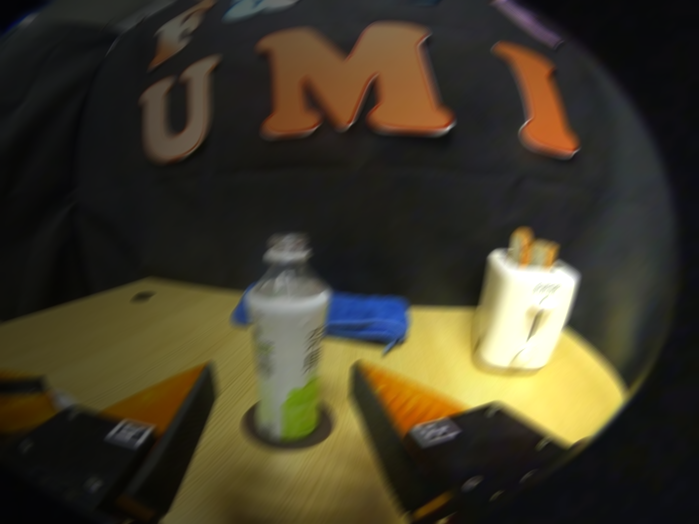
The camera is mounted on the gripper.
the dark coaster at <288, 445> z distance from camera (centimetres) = 19.5
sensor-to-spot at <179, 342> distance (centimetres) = 34.3
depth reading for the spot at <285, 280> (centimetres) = 16.5
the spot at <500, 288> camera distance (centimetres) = 32.4
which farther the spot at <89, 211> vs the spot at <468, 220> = spot at <89, 211>
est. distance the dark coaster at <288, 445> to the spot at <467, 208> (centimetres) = 48.9
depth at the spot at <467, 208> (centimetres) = 45.9
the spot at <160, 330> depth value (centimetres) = 37.0
